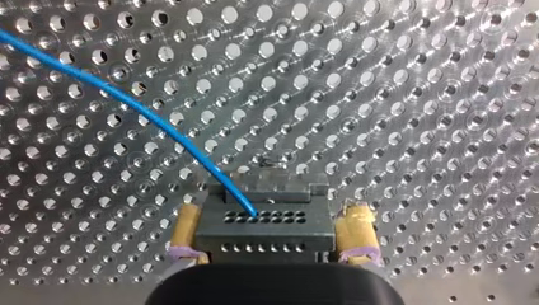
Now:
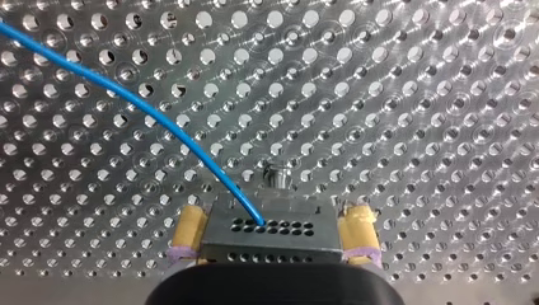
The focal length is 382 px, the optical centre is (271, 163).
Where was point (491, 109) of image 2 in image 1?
[482, 95]
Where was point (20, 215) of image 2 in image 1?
[15, 221]
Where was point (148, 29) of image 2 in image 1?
[139, 28]
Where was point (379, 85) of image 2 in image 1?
[371, 75]
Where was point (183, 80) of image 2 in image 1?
[176, 77]
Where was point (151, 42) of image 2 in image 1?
[143, 40]
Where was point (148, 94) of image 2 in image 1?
[141, 93]
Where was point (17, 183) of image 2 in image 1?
[11, 189]
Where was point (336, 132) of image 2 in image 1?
[330, 124]
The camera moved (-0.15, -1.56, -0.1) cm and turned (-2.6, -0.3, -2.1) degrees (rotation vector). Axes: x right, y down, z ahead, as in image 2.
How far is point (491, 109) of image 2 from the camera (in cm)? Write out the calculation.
Match in image 1: (482, 95)
Lens distortion: small
Corrected for the turn = (482, 95) rotated by (2.6, 0.3, 2.1) degrees = (489, 85)
Parallax in y = 85 - 109 = -24 px
Pixels from centre = 85 - 163 = -78 px
Depth = (focal length * move down - pixels from centre * move ahead) / parallax = (382 * (-1.56) - (-78) * (-0.1)) / (-24) = (-595.92 - 7.8) / (-24) = -603.72 / (-24) = 25.2 cm
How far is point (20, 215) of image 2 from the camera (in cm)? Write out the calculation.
Match in image 1: (15, 221)
Lens distortion: small
Corrected for the turn = (15, 221) rotated by (2.6, 0.3, 2.1) degrees = (18, 194)
Parallax in y = 194 - 215 = -21 px
Pixels from centre = 194 - 163 = 31 px
Depth = (focal length * move down - pixels from centre * move ahead) / parallax = (382 * (-1.56) - 31 * (-0.1)) / (-21) = (-595.92 - (-3.1)) / (-21) = -592.82 / (-21) = 28.2 cm
